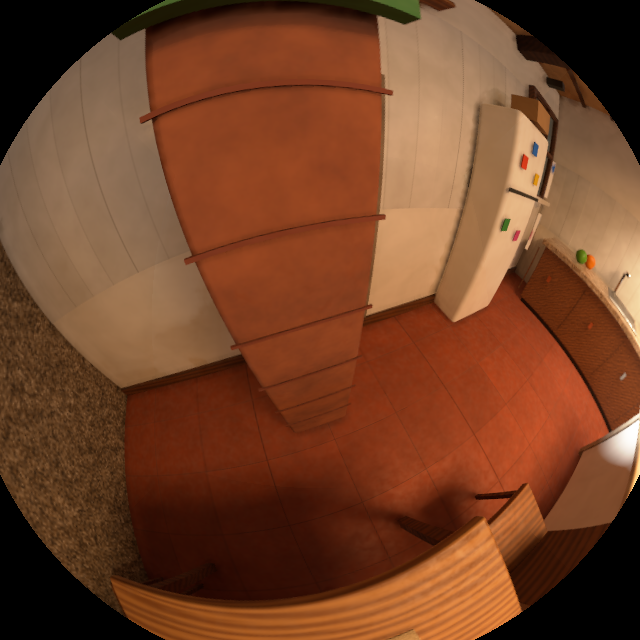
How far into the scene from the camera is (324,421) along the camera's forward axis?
122.1cm

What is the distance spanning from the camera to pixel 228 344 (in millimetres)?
1434

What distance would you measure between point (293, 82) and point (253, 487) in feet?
5.330

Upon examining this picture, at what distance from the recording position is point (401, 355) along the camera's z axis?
159.5cm

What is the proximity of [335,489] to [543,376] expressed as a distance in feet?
7.234

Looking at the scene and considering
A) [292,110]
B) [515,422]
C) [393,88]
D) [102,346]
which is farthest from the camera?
[515,422]

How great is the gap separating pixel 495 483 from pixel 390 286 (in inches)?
68.33

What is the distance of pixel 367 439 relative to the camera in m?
1.188

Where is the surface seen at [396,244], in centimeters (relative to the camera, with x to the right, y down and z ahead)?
(51.7, -51.0, 132.3)

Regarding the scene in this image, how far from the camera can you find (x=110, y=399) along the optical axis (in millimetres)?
1098

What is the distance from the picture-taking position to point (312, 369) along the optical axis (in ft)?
2.284

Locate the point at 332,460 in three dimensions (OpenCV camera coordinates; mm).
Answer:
(76, 856, 1110)

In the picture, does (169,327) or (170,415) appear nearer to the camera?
(169,327)

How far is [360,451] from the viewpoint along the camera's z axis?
113.8 centimetres

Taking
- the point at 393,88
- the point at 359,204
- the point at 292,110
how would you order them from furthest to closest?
the point at 393,88
the point at 359,204
the point at 292,110

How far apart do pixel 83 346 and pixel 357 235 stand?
6.300ft

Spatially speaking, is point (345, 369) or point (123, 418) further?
point (123, 418)

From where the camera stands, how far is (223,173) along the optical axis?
0.769 feet

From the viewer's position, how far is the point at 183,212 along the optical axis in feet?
0.818

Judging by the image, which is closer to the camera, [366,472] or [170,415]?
[366,472]

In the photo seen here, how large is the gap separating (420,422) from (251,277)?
139.8 cm

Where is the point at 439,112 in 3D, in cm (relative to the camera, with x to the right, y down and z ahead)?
(68.9, -119.6, 67.1)

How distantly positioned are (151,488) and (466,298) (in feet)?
9.612
